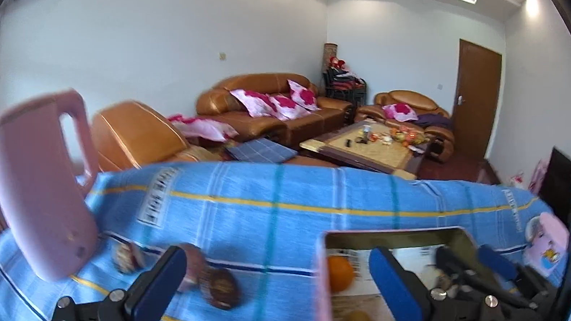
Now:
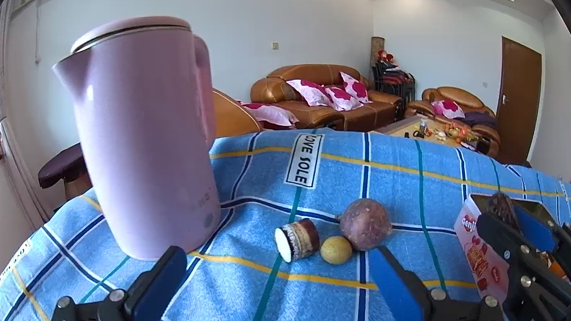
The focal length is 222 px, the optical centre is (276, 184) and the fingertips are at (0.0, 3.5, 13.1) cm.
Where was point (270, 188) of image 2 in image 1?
[127, 225]
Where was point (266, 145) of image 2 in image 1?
[132, 183]
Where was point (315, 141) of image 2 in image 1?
[169, 178]
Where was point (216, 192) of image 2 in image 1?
[94, 225]
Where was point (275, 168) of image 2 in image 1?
[131, 207]
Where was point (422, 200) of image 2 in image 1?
[272, 236]
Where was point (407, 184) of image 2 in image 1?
[256, 219]
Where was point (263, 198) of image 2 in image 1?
[121, 235]
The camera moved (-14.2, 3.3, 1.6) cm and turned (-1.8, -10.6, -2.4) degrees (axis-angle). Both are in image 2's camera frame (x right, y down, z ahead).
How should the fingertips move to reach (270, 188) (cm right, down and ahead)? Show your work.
In image 1: (127, 225)
Lens distortion: too large to triangulate
Depth by eye ≈ 25.7 cm
Right of the camera = (x − centre x) × depth ÷ focal length = (270 − 276) × 25.7 ÷ 222 = -0.7 cm
Down from the camera = (y − centre y) × depth ÷ focal length = (188 − 184) × 25.7 ÷ 222 = 0.5 cm
From the fingertips = (right, down, depth) − fingertips = (-0.7, 0.5, 25.7) − (0.0, 3.5, 13.1) = (-0.7, -3.0, 12.6) cm
Would the fingertips close on that exact spot? no
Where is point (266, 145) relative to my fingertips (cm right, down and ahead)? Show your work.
In image 1: (132, 183)
Lens distortion: too large to triangulate
Depth by eye ≈ 29.1 cm
Right of the camera ≈ -1.4 cm
Down from the camera ≈ -5.3 cm
From the fingertips = (right, down, depth) − fingertips = (-1.4, -5.3, 29.1) − (0.0, 3.5, 13.1) = (-1.4, -8.8, 16.0) cm
Would the fingertips close on that exact spot? no
